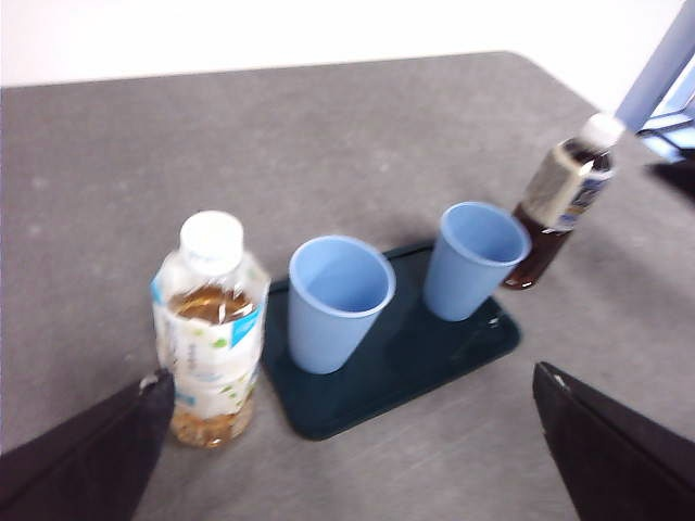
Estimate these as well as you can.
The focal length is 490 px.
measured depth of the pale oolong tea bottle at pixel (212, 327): 27 centimetres.
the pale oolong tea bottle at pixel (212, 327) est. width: 6 centimetres.
